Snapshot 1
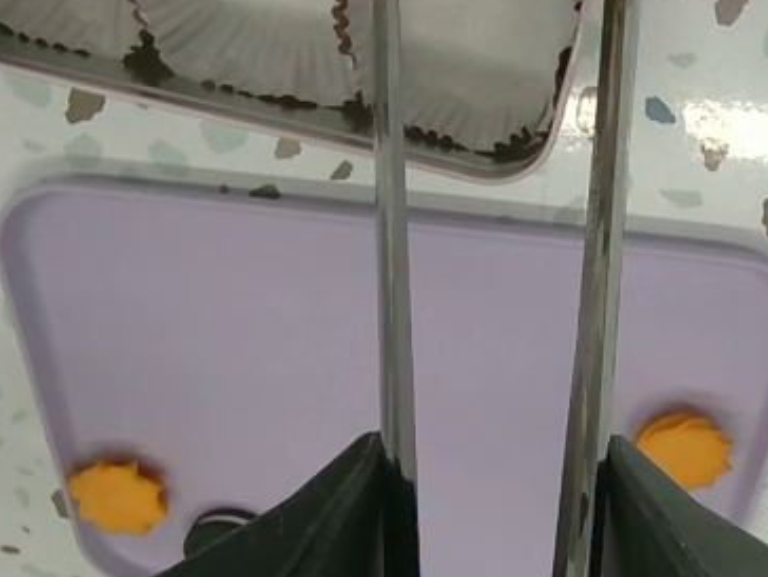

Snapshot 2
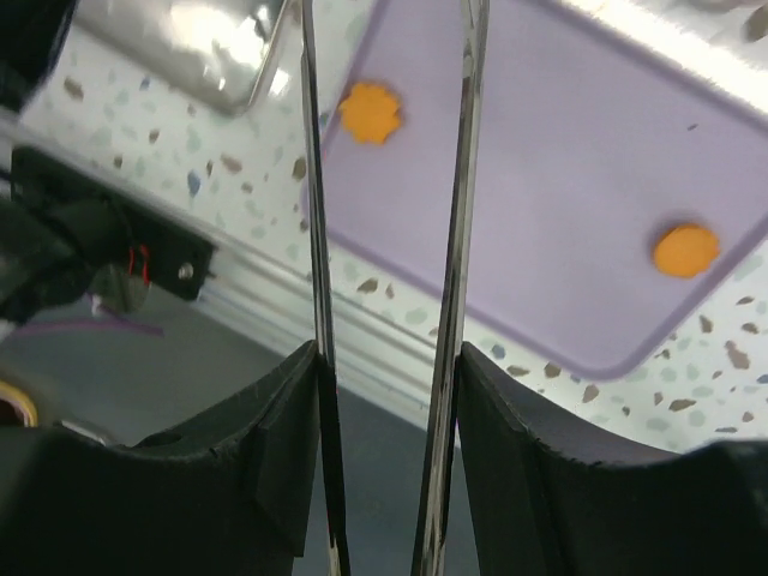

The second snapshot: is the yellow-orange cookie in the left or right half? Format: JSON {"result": "right"}
